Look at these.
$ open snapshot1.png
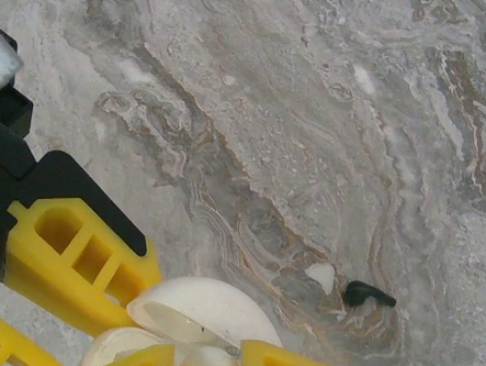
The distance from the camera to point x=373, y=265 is 298 millimeters.
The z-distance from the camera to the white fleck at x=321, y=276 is 292 millimeters.
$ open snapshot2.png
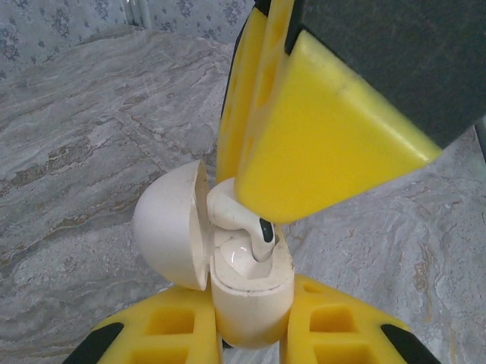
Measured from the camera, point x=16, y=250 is 261 millimeters away.
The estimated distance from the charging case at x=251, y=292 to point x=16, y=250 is 285 millimeters.
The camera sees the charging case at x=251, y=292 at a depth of 66 millimeters.
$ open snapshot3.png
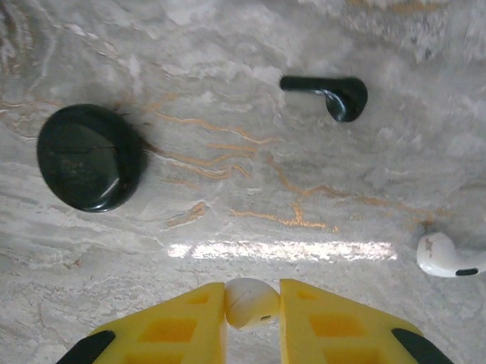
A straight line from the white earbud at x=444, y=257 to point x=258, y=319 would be 77 millimeters long.
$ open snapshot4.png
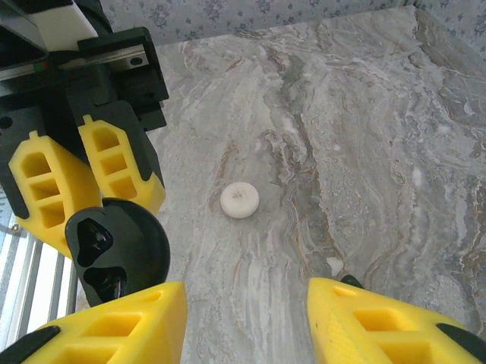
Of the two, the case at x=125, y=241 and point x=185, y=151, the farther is point x=185, y=151.
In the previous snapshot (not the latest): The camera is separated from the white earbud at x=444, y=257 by 115 millimeters.
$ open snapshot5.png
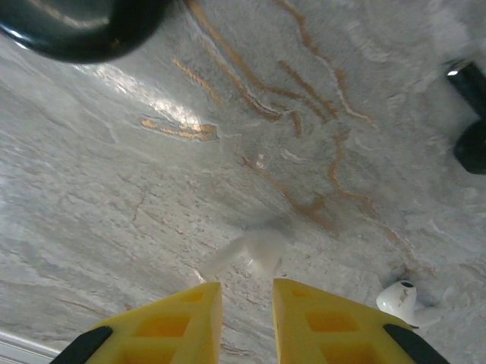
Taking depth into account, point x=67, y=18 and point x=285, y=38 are 49 millimeters apart.
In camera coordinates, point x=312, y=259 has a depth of 120 millimeters.
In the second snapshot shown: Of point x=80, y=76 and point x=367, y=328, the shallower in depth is point x=367, y=328.
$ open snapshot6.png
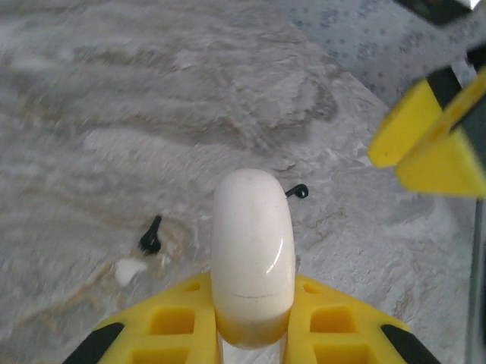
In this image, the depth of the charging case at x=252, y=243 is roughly 66 millimeters.
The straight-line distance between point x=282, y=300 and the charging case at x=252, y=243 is 14 millimeters.
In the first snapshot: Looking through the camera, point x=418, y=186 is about 331 millimeters away.
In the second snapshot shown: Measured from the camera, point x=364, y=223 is 296 millimeters away.
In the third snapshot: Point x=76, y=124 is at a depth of 133 millimeters.
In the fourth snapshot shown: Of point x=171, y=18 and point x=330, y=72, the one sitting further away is point x=171, y=18.
